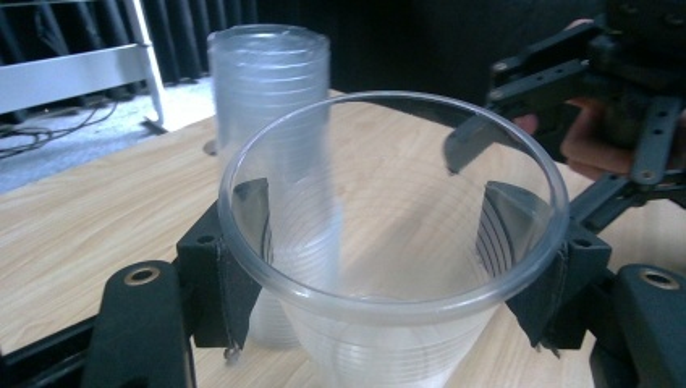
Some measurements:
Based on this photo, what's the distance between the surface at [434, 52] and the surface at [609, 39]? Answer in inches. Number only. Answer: 44.9
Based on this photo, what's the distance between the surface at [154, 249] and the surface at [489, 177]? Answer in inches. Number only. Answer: 11.1
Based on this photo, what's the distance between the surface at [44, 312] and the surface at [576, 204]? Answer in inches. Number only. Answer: 13.1
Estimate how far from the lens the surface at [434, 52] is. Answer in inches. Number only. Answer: 48.4
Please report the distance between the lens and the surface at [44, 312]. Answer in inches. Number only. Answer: 9.6
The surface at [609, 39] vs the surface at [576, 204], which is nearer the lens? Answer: surface at [576, 204]
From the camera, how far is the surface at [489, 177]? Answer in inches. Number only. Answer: 4.3
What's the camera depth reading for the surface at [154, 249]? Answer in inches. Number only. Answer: 11.6
